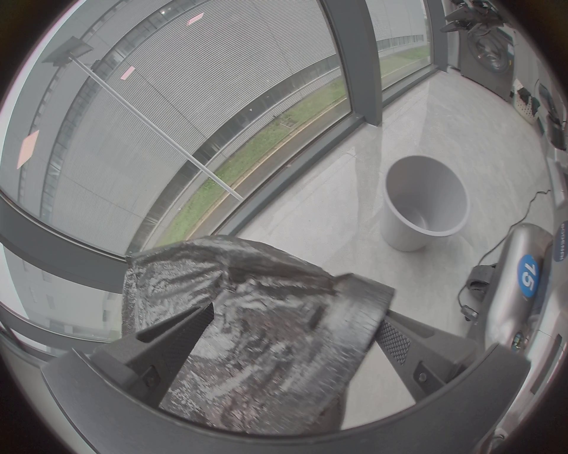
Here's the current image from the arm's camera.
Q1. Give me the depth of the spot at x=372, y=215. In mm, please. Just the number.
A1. 526

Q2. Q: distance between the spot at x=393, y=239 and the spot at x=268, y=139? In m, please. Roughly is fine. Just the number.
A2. 0.60

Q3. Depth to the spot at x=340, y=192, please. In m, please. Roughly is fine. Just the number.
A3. 0.61

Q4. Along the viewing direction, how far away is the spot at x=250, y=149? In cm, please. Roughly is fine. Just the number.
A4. 58

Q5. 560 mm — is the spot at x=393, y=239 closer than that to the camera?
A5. yes

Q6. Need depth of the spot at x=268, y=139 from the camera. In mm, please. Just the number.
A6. 589

